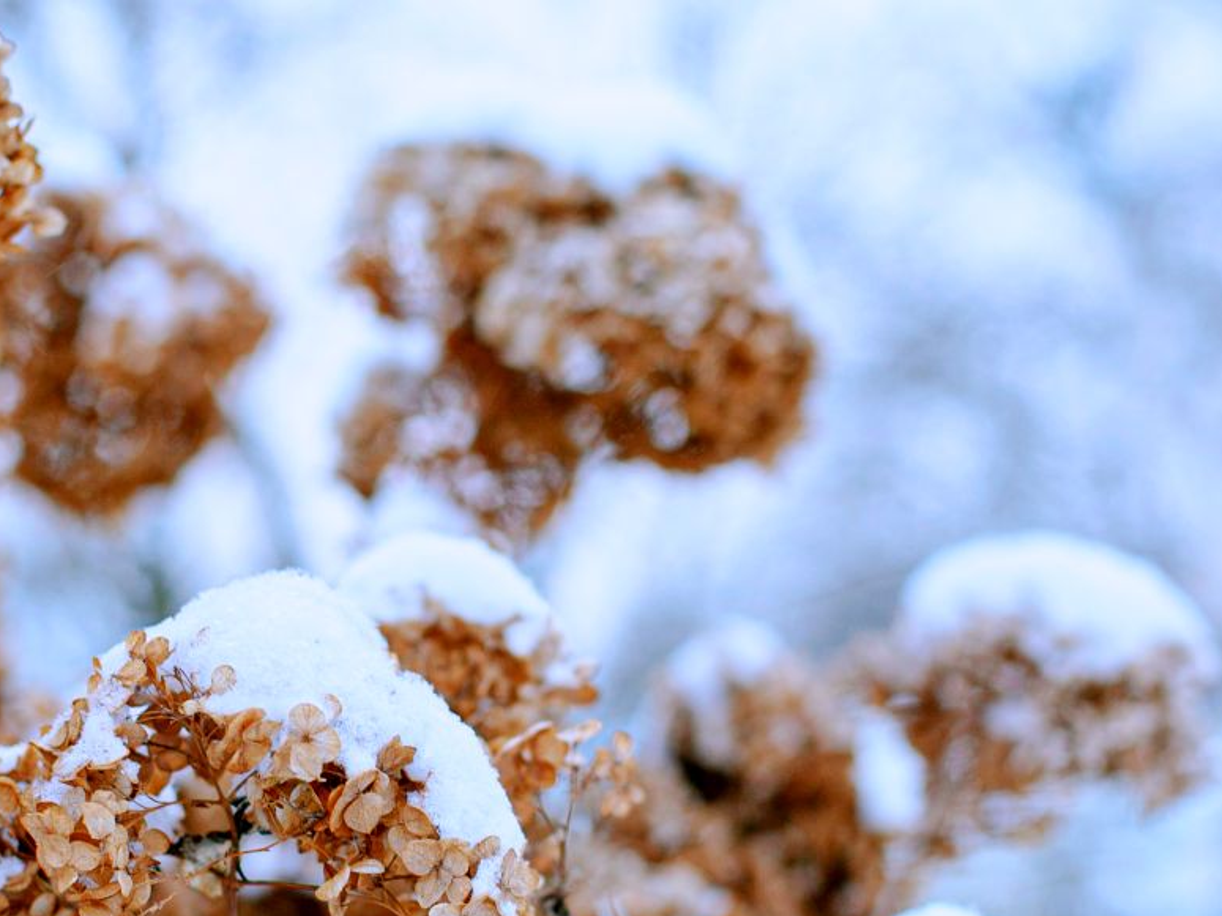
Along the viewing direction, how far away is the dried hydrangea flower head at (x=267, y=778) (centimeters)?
It's 32.8 centimeters away.
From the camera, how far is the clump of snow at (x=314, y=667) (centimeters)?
Roughly 34.4 centimeters from the viewpoint.
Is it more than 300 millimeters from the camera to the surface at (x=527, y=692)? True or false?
true
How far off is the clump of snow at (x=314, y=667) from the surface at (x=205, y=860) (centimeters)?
Just about 5.4 centimeters.
